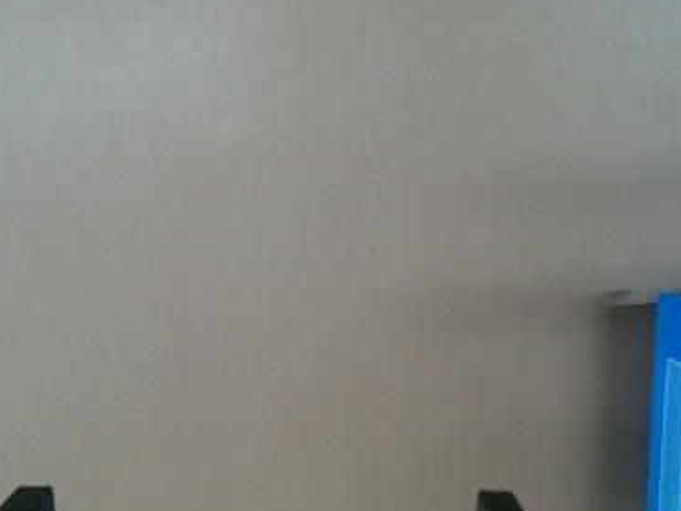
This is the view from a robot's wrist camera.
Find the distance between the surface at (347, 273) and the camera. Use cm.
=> The depth is 60.8 centimetres.
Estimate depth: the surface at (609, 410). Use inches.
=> I'd estimate 24.7 inches.
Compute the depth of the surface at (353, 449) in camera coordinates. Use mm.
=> Its depth is about 641 millimetres.
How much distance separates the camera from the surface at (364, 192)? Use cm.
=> Roughly 59.4 centimetres from the viewpoint.
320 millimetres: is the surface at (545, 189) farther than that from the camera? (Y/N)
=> Y.
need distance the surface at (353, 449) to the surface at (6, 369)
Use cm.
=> About 32.3 centimetres, straight-line.
